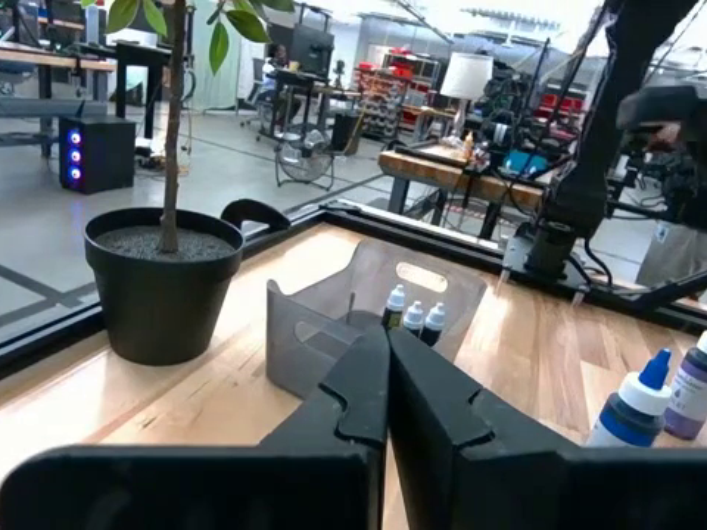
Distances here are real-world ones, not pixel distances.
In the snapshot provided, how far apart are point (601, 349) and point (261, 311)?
0.399 meters

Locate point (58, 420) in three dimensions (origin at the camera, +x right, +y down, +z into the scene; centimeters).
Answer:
(-19.3, 10.1, 30.5)

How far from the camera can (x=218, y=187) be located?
3198mm

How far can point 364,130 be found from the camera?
4.692 metres

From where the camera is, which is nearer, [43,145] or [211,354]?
[211,354]

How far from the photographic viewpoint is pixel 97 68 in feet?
8.956

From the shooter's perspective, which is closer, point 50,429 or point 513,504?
point 513,504

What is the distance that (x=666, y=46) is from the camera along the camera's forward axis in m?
0.594

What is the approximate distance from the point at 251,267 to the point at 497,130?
1142 mm

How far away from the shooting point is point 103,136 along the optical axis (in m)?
2.882

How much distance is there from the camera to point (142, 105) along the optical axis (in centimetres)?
367.8

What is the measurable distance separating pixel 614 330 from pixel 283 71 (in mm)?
4070

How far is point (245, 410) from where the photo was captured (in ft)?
1.155

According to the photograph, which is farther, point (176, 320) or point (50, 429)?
point (176, 320)

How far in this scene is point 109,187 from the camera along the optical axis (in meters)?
3.052

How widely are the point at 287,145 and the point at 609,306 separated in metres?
3.688

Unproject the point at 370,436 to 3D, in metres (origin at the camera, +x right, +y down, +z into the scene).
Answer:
(0.002, 0.022, 0.060)
